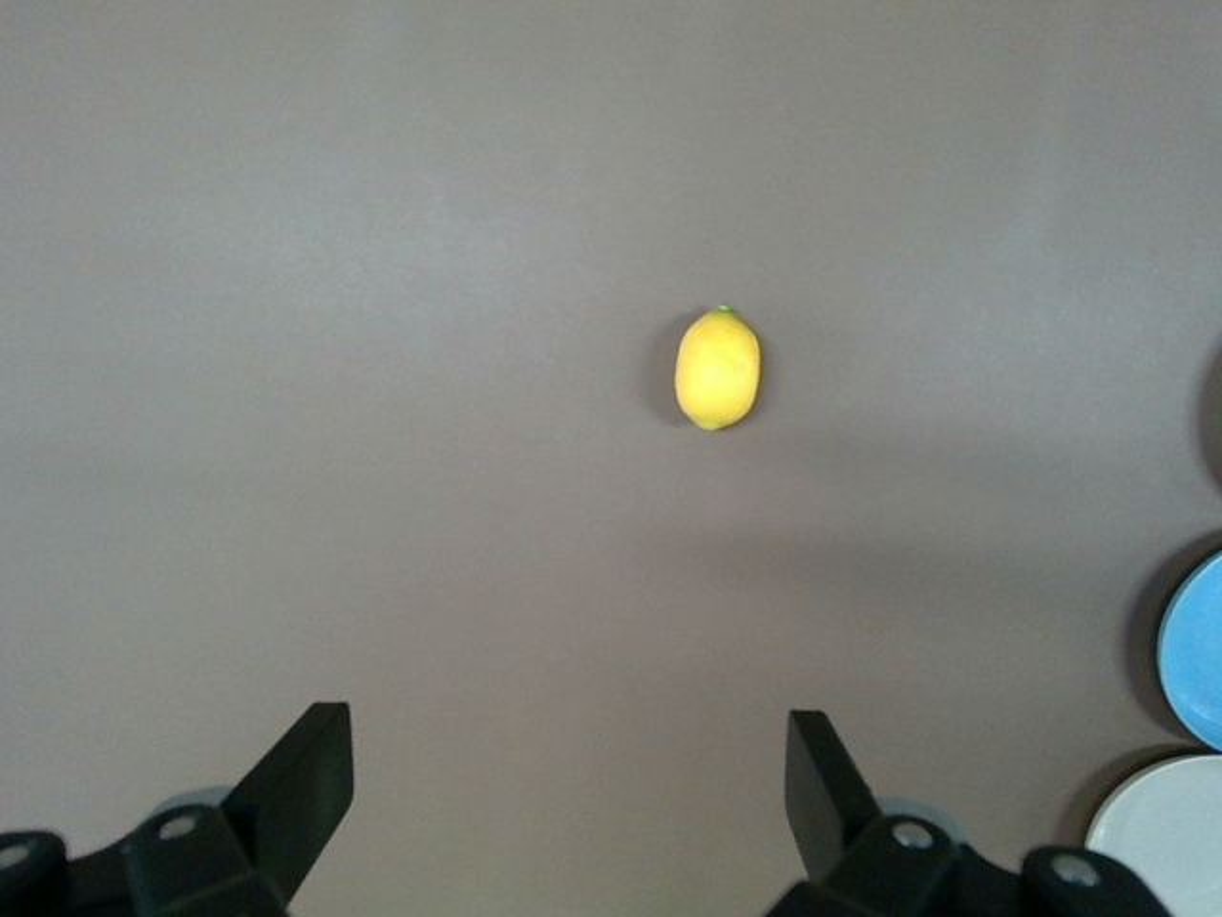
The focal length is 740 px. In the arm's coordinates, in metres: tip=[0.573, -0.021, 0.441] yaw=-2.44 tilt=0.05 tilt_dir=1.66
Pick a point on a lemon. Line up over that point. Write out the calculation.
Lemon: pixel (718, 348)
Where the gripper would land: (621, 471)
Gap right in the picture ≈ 0.074 m
Gap up in the picture ≈ 0.096 m
Picture right, in the arm's axes = (cos(yaw), sin(yaw)) = (cos(-2.44), sin(-2.44)) = (-0.764, -0.645)
Picture up, in the arm's axes = (-sin(yaw), cos(yaw)) = (0.645, -0.764)
Move = gap right × picture right + gap up × picture up = 0.074 × (-0.764, -0.645) + 0.096 × (0.645, -0.764) = (0.005, -0.121) m
New position = tip + move = (0.573, -0.021) + (0.005, -0.121) = (0.578, -0.142) m
Distance to move = √(0.005² + (-0.121)²) = 0.121 m
Lined up before moving (within 0.02 m)? 0.121 ≥ 0.02, so no
